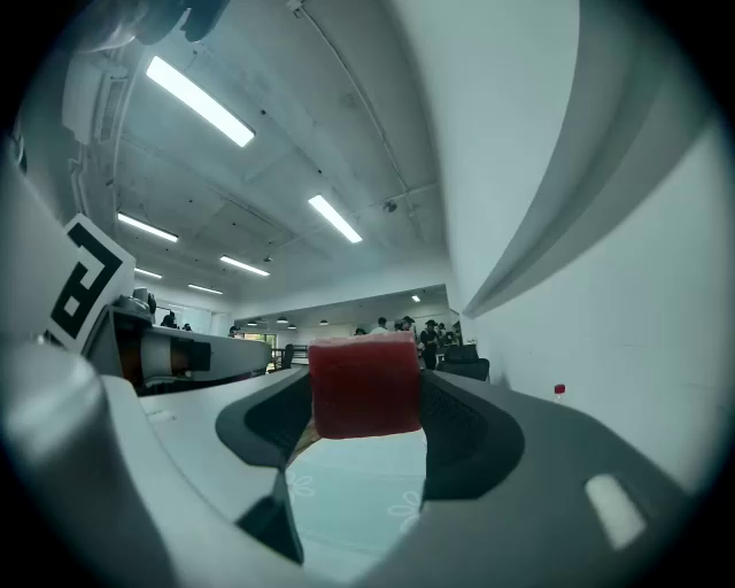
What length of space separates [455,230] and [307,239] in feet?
10.422

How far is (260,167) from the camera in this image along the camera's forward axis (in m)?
1.946

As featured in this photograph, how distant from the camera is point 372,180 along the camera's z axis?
7.264 feet

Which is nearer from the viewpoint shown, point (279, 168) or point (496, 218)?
point (496, 218)

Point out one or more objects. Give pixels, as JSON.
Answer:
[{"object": "meat", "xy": [364, 387]}]

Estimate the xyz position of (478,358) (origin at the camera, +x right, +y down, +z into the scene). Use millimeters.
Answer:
(975, 613, 1333)

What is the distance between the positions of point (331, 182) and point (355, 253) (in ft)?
7.570

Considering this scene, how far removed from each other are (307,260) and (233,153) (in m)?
3.568

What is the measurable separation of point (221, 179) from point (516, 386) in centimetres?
431.9

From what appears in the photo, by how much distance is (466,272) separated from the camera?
5.703ft

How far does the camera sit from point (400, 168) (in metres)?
1.942

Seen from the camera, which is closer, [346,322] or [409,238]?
[409,238]

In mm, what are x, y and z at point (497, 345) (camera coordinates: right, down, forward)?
(1262, 539, 1423)

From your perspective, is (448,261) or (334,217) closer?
(334,217)

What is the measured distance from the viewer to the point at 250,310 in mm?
6042

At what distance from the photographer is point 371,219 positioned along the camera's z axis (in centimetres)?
304.8

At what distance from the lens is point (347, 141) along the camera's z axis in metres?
1.653

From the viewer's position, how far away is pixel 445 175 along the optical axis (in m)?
1.471
